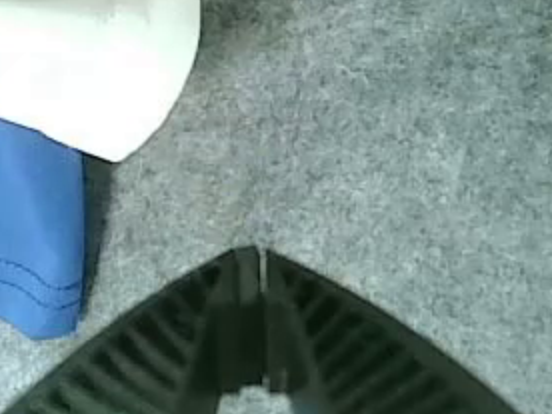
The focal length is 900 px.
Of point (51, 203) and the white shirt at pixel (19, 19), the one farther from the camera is point (51, 203).
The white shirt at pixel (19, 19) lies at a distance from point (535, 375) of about 15.5 centimeters.
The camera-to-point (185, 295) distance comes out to 12.2 centimeters.
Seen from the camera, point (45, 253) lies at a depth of 24.4 centimeters.
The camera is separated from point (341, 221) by 24.0 centimeters.
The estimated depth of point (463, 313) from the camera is 23.9 centimeters.
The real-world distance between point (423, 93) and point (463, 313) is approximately 5.9 centimeters.
